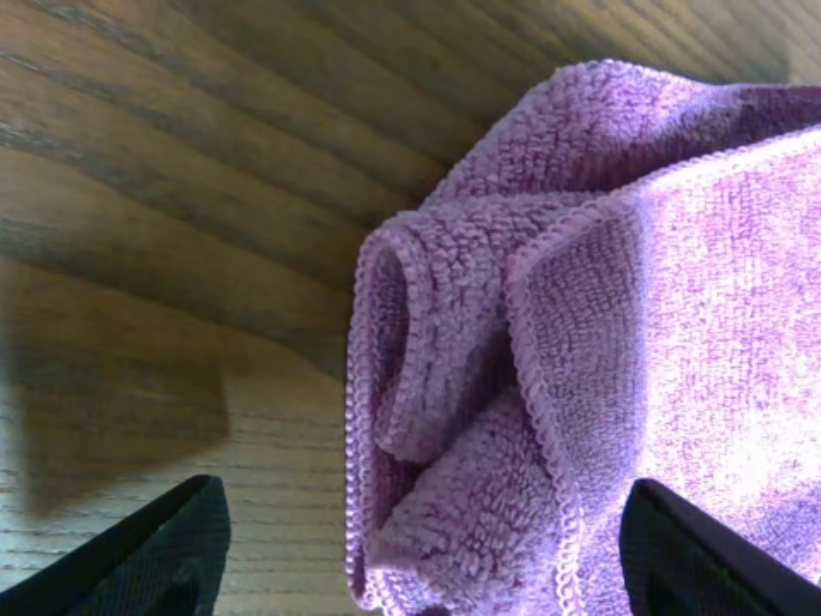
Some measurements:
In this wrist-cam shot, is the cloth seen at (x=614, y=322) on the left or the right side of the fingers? Right
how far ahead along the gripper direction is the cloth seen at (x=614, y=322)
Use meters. Approx. 0.024 m
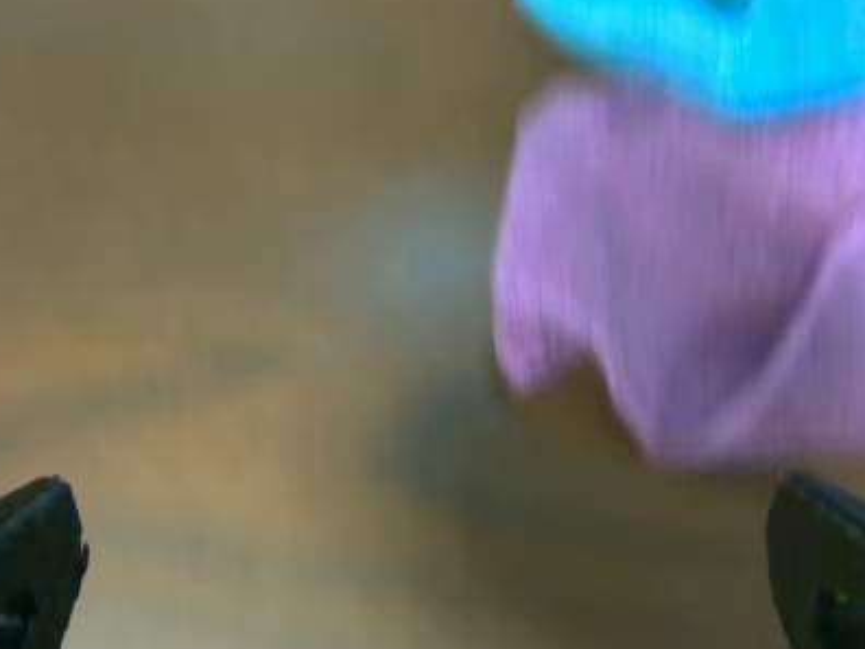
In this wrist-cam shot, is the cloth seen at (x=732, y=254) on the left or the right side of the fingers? Right
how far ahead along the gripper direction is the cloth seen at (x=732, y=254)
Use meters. Approx. 0.150 m
